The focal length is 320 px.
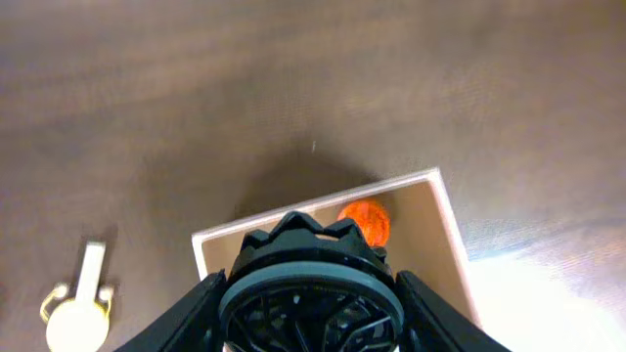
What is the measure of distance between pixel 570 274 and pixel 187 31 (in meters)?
0.499

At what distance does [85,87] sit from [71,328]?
236 millimetres

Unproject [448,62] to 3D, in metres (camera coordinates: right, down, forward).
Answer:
(0.157, -0.134, 0.369)

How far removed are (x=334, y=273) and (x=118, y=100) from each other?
34.3cm

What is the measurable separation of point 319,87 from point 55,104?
27.5 cm

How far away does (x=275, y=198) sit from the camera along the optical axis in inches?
12.95

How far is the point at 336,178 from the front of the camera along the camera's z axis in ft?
1.107

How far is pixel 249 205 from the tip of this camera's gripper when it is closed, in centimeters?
23.9

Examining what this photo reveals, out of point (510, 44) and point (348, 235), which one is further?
point (510, 44)

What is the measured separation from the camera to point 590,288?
0.345m

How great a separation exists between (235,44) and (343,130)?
0.153 meters

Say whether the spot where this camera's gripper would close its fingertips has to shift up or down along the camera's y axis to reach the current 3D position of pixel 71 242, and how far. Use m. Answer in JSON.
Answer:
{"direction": "down", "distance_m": 0.030}

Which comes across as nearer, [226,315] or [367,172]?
[226,315]

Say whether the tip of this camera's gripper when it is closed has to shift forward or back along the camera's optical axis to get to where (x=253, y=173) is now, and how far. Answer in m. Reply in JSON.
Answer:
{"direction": "forward", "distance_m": 0.236}

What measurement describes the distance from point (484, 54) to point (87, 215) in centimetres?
46.9

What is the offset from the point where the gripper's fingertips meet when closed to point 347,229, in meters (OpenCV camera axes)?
(0.011, -0.017, 0.004)

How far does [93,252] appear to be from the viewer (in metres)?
0.301

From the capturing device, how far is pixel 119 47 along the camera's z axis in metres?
0.337

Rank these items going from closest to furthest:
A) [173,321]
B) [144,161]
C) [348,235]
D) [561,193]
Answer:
[173,321] < [348,235] < [144,161] < [561,193]

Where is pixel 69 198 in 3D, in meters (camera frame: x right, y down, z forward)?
(-0.242, 0.021, 0.312)

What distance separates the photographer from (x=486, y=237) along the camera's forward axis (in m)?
0.343

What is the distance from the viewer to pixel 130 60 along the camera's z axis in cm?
33.6

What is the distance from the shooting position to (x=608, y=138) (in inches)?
14.68

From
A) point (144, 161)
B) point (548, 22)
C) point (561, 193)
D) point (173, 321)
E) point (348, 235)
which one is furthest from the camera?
point (548, 22)

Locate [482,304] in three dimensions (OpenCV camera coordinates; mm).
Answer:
(178, 135, 332)

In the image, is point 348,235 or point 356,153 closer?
point 348,235

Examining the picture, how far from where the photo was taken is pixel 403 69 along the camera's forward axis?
0.362 meters
